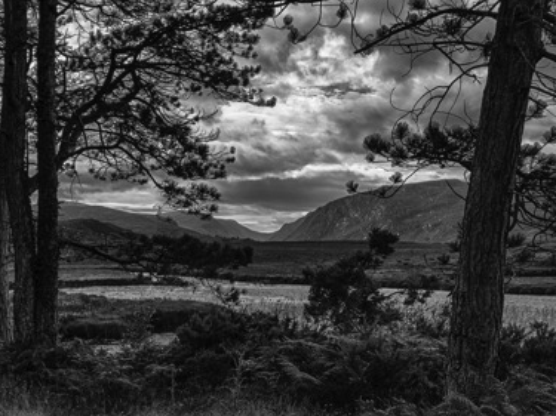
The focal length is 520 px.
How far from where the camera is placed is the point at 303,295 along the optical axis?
101 ft

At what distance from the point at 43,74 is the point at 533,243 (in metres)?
7.26

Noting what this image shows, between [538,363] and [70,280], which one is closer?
[538,363]

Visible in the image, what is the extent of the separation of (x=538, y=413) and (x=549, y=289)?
93.1 ft

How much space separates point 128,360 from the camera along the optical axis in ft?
25.3

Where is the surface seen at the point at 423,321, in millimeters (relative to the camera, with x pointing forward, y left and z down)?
(12645, -3441, 2741)

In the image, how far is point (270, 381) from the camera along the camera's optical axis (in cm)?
693

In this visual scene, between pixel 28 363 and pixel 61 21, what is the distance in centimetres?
760

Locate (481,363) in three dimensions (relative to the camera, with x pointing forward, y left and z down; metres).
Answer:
(5.12, -1.94, 1.50)

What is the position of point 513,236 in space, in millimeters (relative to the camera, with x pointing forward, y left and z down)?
(6233, -2701, 334)

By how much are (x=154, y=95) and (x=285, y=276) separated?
36.7 m

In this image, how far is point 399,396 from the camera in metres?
6.76

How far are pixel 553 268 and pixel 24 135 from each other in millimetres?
46023

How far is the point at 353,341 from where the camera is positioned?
721cm

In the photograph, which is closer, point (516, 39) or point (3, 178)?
point (516, 39)

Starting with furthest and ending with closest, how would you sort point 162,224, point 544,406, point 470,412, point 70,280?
point 70,280 → point 162,224 → point 544,406 → point 470,412

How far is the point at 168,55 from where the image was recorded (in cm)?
886

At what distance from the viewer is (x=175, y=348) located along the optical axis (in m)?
7.91

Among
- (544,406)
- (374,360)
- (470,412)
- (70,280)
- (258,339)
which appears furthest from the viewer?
(70,280)

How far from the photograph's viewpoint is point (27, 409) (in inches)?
210

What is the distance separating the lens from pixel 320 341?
866 cm

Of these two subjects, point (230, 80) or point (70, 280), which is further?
point (70, 280)

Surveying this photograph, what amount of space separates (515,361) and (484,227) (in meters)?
4.87
